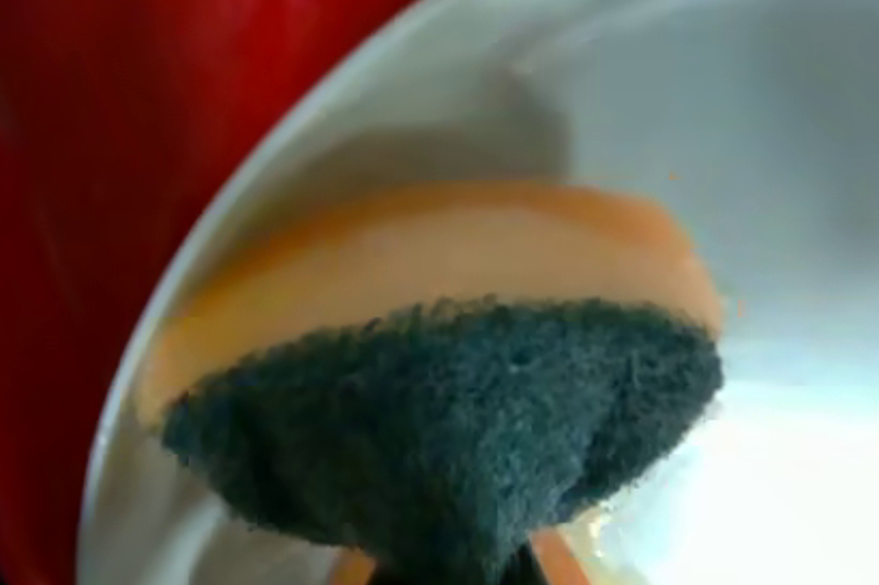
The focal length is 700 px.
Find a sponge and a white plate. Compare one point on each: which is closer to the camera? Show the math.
Sponge: at (436, 369), depth ≈ 7.3 cm
White plate: at (841, 73), depth ≈ 9.4 cm
Compare the depths: 7.3 < 9.4
Closer: sponge
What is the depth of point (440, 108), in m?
0.09
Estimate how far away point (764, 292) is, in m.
0.10
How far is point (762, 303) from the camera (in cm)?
10.5
